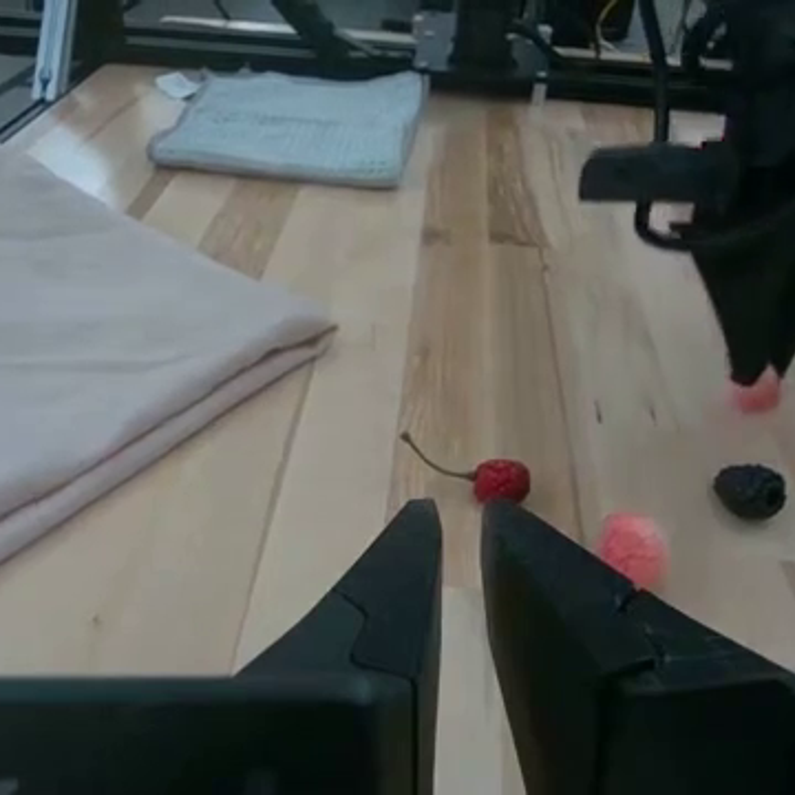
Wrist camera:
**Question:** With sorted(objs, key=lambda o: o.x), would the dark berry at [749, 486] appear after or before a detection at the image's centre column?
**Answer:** After

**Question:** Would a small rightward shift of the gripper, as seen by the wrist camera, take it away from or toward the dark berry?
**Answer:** Toward

